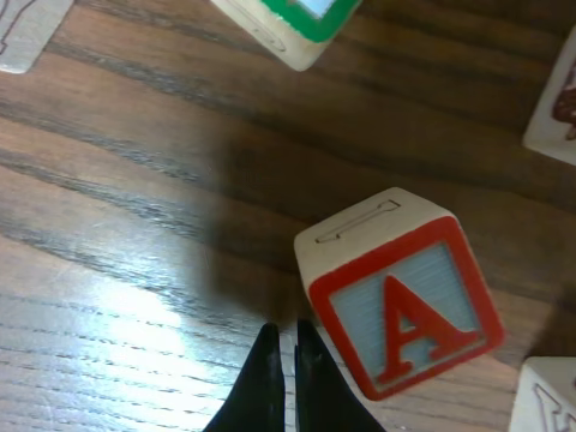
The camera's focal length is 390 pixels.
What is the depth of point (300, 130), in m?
0.093
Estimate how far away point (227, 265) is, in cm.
9.9
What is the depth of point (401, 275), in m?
0.069
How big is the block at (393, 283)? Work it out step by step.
Physical size ≈ 3.9 cm
Edges: (358, 204), (435, 375)
Size in the image = √((435 - 358)² + (375 - 204)²) = 188 px
